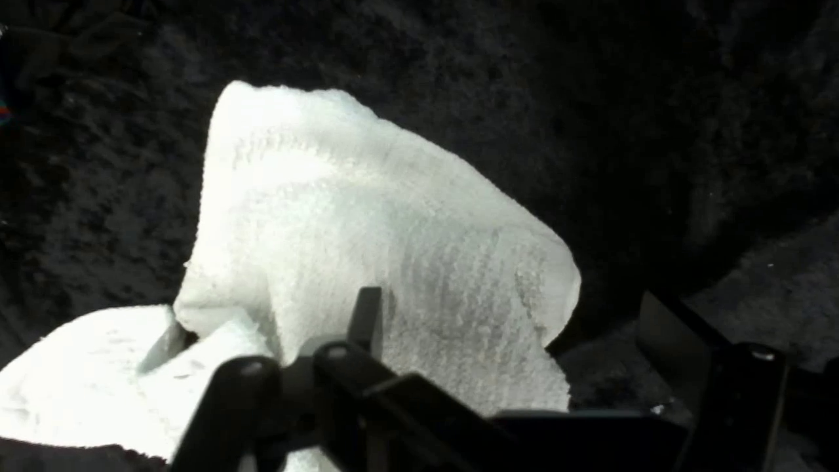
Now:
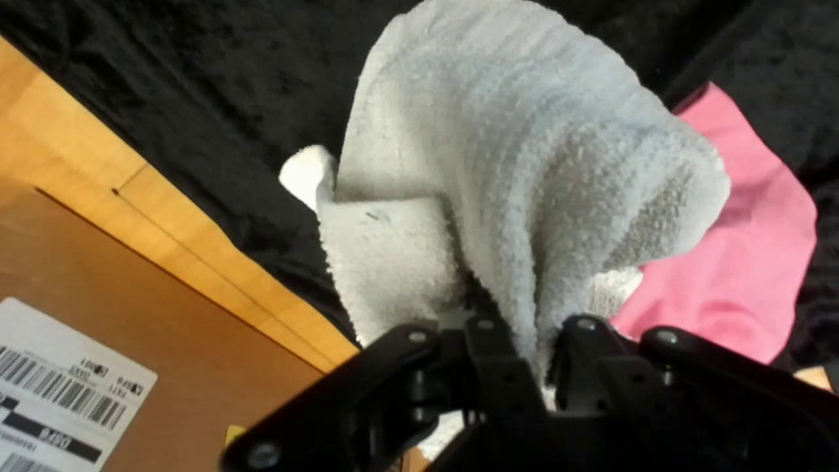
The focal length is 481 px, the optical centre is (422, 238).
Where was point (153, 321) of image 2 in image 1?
out of view
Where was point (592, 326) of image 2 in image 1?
on the gripper
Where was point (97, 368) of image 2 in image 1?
out of view
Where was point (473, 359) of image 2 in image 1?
on the gripper
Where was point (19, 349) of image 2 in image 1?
out of view
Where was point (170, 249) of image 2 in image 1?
out of view
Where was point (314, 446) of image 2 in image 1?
on the gripper
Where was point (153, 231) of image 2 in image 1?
out of view
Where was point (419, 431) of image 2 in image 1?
on the gripper
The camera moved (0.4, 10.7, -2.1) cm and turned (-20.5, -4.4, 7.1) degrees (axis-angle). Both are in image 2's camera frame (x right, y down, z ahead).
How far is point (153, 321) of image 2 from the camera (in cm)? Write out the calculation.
Match in image 1: out of view, so can't triangulate
Depth ≈ 35.6 cm
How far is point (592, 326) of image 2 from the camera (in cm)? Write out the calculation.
Match in image 1: it moves with the camera, so can't triangulate
Depth ≈ 12.7 cm
